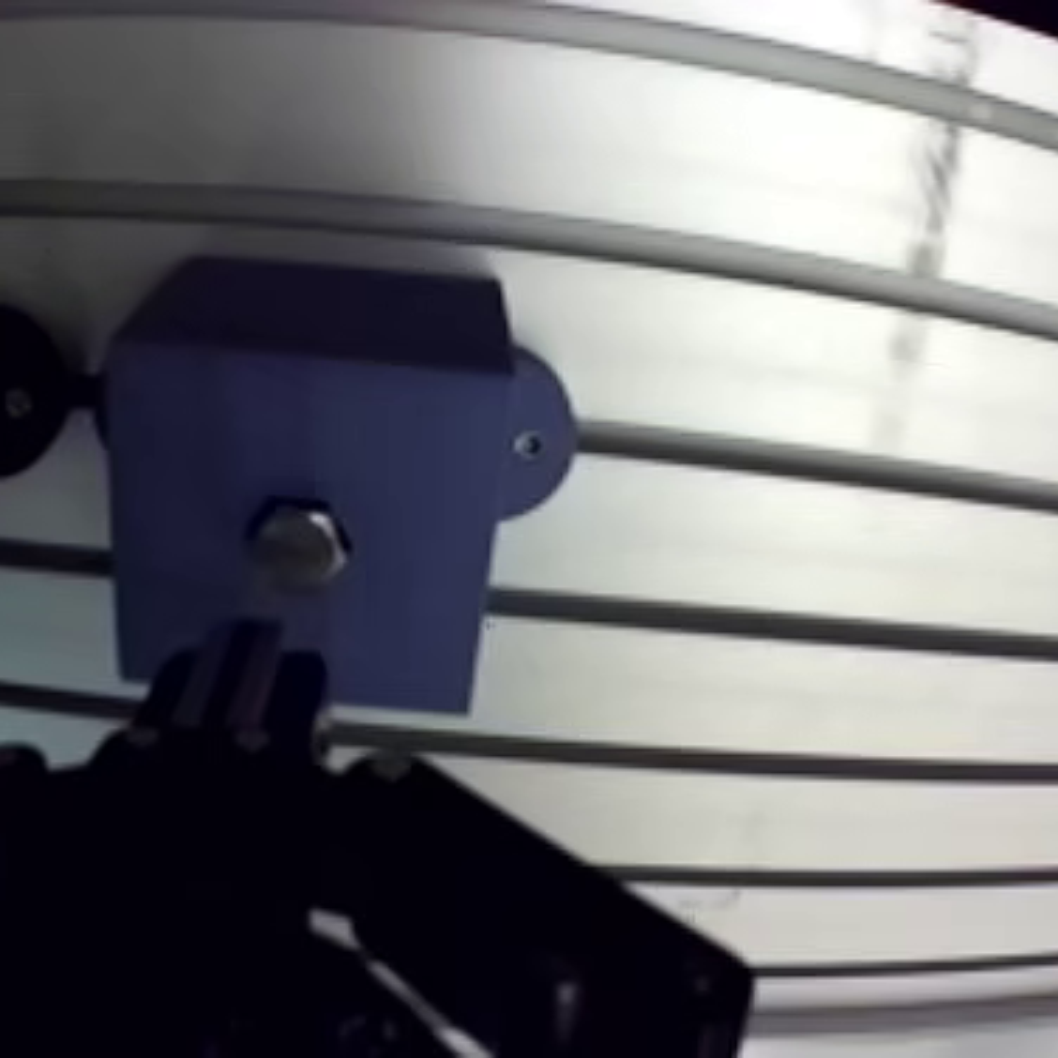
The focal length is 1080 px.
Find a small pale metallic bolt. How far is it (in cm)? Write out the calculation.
Location: (302, 550)
Edges: (251, 547), (347, 547)
Apparent size = 347 - 251 = 96 px
Actual size ≈ 1.8 cm
Distance from the camera = focal length * actual size / apparent size = 1080 * 1.8 / 96 = 20.2 cm
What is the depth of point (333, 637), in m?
0.214
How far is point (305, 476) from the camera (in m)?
0.198
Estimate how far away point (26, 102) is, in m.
0.227
